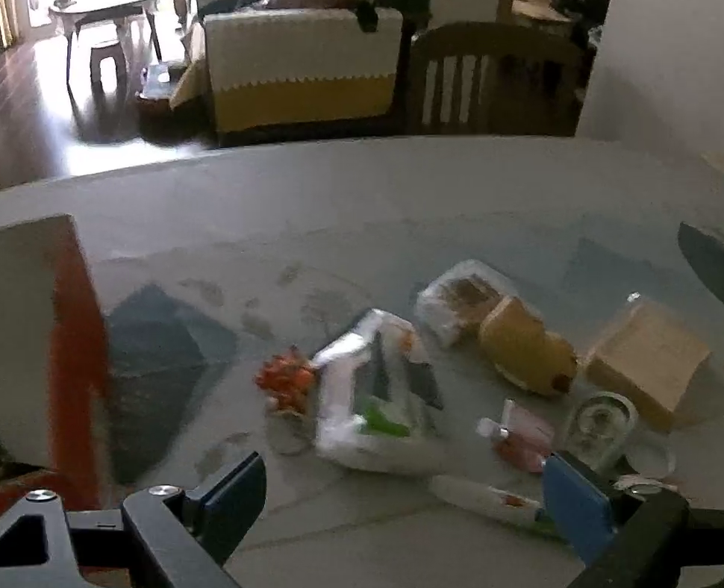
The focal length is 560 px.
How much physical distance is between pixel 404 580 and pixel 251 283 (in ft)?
0.864

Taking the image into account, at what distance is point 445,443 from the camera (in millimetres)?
336

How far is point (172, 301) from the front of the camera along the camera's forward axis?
16.87 inches

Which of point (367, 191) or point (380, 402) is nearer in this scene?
point (380, 402)

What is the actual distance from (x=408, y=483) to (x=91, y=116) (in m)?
2.785

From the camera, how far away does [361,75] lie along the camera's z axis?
1.879 metres

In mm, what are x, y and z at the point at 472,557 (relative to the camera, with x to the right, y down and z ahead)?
(60, 148, 285)

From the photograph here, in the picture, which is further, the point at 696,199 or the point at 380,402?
the point at 696,199

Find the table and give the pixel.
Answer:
[412,188]

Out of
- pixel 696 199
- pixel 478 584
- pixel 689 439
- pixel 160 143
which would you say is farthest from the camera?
pixel 160 143

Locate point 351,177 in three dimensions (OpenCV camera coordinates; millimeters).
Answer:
(-12, -124, 587)

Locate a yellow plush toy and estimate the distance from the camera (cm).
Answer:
(528, 352), 36.3 cm

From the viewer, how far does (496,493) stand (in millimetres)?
302

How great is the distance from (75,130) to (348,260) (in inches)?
96.99

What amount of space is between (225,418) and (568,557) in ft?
0.756

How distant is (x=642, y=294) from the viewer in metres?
0.474

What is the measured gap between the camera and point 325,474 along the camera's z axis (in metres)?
0.323

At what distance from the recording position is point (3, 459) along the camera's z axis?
0.283 metres

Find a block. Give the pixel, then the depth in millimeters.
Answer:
(647, 363), 375 millimeters

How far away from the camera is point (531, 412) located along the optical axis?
1.196 feet

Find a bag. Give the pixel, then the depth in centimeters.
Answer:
(375, 404), 30.5 centimeters

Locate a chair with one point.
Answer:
[494,80]
